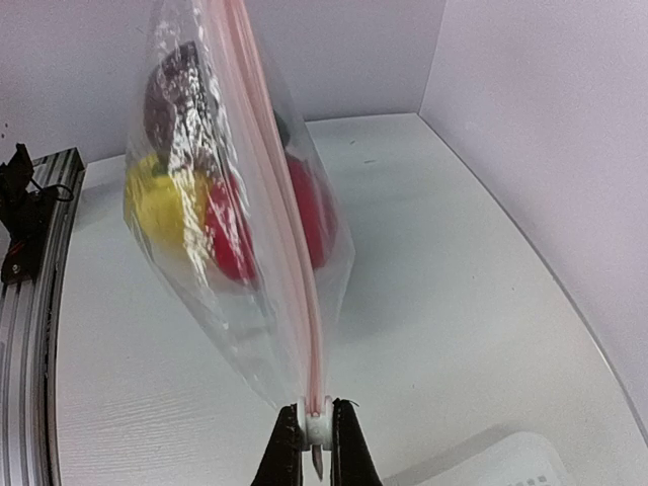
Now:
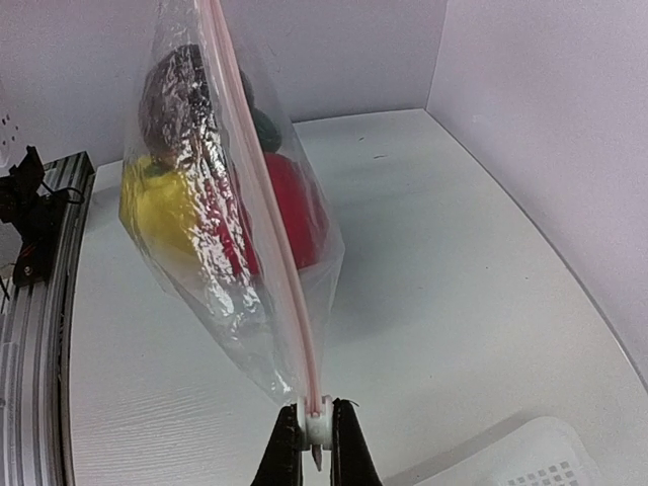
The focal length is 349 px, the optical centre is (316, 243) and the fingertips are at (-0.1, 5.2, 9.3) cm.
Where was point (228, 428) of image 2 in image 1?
[212, 432]
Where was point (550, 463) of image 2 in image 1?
[528, 476]
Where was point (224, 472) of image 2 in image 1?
[207, 475]
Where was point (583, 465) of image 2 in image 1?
[560, 479]
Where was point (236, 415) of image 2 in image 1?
[221, 419]
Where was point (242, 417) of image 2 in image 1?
[227, 421]
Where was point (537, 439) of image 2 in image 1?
[516, 453]
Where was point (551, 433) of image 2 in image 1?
[531, 447]
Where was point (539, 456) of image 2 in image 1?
[518, 468]
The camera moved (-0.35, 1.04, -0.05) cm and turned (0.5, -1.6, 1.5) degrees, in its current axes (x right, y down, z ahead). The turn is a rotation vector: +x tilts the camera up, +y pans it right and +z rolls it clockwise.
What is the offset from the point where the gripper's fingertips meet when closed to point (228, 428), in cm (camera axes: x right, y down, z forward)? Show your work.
Match in image 1: (212, 432)
Lens distortion: too large to triangulate
Depth ≈ 30.8 cm
Right of the camera ≈ -8.9 cm
Down from the camera ≈ 18.5 cm
From the fingertips = (right, down, depth) − fingertips = (-8.9, 18.5, 30.8) − (-0.1, 5.2, 9.3) = (-8.8, 13.3, 21.5) cm
If I closed now, would that point be between the fingertips? no
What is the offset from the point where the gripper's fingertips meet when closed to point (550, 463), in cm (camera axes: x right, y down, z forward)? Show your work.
Match in image 1: (528, 476)
Lens distortion: too large to triangulate
Depth ≈ 21.0 cm
Right of the camera ≈ 20.0 cm
Down from the camera ≈ 18.8 cm
From the fingertips = (right, down, depth) − fingertips = (20.0, 18.8, 21.0) − (-0.1, 5.2, 9.3) = (20.1, 13.6, 11.7) cm
If I closed now, would that point be between the fingertips? no
